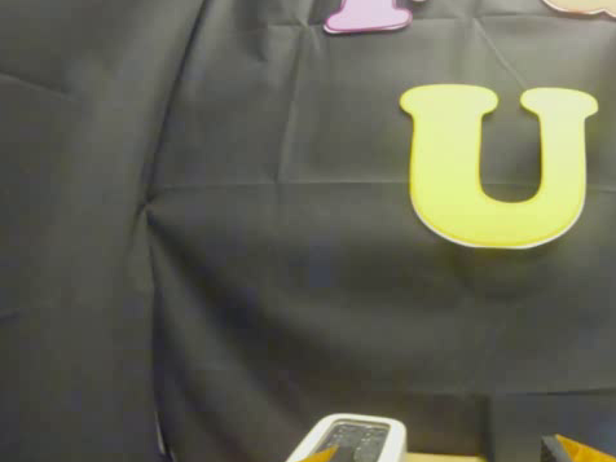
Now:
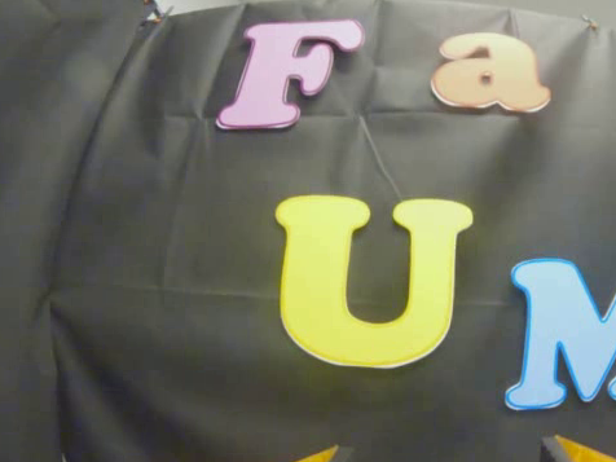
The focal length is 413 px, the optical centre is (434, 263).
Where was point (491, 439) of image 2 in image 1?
out of view
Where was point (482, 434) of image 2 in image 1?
[609, 324]
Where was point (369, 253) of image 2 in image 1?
[498, 136]
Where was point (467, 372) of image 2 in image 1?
[593, 259]
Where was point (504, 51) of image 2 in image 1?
out of view
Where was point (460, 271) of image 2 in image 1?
[588, 154]
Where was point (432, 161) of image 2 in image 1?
[550, 57]
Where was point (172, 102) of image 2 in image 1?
[274, 14]
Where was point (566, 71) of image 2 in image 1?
out of view
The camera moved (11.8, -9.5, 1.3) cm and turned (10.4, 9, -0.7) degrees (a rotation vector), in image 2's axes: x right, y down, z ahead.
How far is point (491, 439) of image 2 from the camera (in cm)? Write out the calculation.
Match in image 1: out of view, so can't triangulate
Depth: about 69.7 cm
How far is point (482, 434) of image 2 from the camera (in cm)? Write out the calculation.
Match in image 1: (609, 324)
Lens distortion: too large to triangulate
Depth: about 69.7 cm
